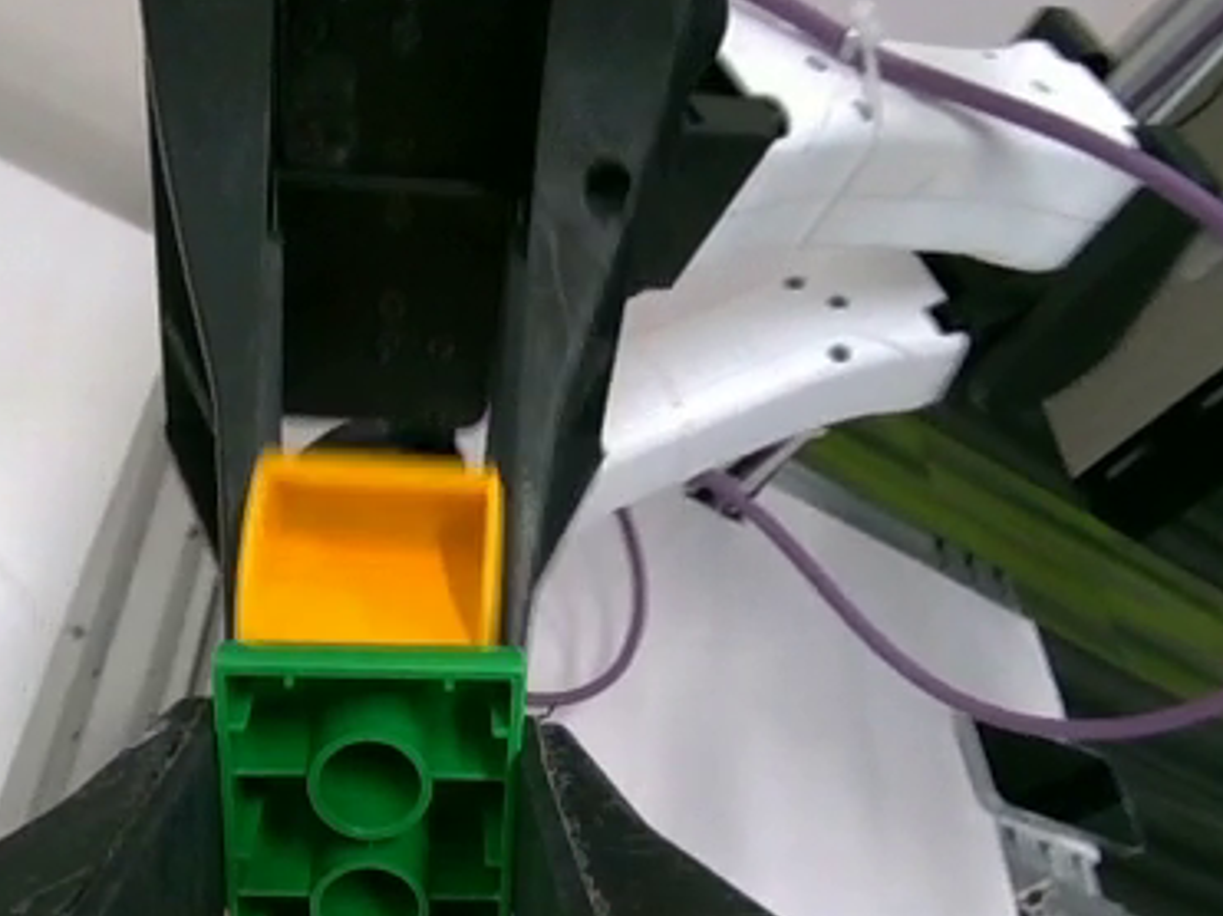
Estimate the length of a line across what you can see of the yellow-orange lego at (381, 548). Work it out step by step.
Real span ≈ 3.3 cm
Edges: (240, 544), (497, 553)
Apparent span = √((497 - 240)² + (553 - 544)²) = 257 px
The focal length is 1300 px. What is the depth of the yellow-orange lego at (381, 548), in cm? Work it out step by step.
Depth = focal length × real span / apparent span = 1300 × 3.3 / 257 = 16.7 cm
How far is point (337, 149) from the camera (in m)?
0.216
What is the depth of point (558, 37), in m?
0.190
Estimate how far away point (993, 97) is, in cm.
39.0
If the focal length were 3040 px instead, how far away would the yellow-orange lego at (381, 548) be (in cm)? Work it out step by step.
Depth = focal length × real span / apparent span = 3040 × 3.3 / 257 = 39.0 cm
